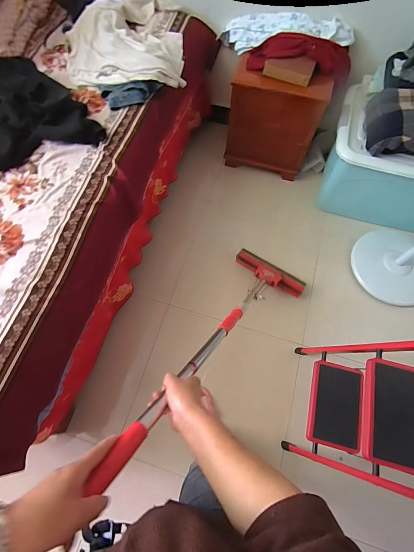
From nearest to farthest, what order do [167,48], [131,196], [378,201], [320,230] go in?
[131,196] < [167,48] < [378,201] < [320,230]

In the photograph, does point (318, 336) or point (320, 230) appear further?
point (320, 230)

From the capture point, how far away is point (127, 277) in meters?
1.138

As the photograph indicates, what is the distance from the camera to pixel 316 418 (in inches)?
36.78

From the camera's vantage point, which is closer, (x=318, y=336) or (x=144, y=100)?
(x=144, y=100)

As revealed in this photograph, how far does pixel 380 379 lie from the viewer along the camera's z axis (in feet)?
3.463

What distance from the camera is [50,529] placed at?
0.820 ft

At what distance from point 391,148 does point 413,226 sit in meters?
0.430

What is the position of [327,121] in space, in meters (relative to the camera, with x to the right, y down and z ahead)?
(0.582, -0.744, 1.419)

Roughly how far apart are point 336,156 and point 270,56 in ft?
1.575

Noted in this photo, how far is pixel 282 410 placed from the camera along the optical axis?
3.588 ft

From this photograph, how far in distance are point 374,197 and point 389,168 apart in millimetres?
133

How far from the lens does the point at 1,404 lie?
2.141 feet

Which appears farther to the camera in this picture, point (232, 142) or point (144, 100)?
point (232, 142)

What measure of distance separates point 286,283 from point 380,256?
458mm

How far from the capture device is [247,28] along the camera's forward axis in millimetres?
1265

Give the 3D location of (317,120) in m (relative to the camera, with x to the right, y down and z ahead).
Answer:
(0.465, -0.651, 1.236)

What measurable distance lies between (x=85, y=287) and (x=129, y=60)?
84.3 cm

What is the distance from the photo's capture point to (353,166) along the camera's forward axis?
3.966 feet

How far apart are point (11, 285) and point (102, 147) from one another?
518mm

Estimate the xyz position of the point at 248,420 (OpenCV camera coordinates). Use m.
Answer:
(0.161, 0.565, 1.092)

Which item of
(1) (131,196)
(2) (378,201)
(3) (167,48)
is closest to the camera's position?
(1) (131,196)

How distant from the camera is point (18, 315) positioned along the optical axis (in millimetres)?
709
